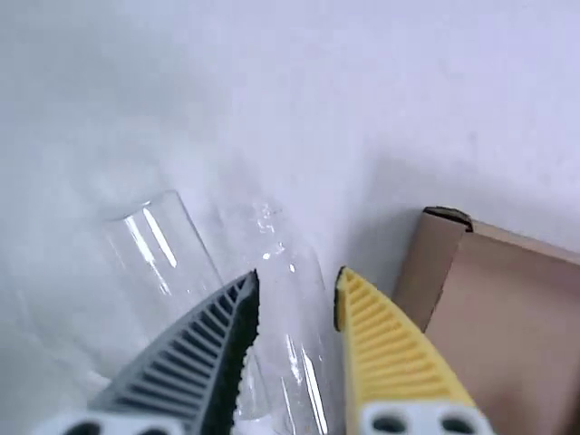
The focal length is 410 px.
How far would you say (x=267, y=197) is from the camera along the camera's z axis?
0.216m

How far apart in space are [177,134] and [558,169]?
0.210 metres

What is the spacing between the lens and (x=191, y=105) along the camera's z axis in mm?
209

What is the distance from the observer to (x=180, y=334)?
10.0cm

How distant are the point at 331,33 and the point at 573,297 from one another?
20.0 centimetres

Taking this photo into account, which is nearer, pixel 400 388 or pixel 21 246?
pixel 400 388

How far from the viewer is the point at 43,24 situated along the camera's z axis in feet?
0.654

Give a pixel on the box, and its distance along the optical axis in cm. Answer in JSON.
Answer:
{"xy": [507, 308], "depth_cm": 23.2}

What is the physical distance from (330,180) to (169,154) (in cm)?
8.4

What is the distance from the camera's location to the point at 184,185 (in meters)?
0.212

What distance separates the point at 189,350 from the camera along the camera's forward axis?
0.095 m

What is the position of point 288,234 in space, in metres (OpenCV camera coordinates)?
(0.000, 0.008, 0.219)

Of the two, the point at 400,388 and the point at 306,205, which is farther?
the point at 306,205

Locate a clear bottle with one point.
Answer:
[294, 362]

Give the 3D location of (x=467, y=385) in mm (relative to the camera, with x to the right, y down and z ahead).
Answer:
(102, 95, 235)

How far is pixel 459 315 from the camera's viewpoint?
230mm

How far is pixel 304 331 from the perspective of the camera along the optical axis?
0.734 feet

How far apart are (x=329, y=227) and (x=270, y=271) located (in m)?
0.040
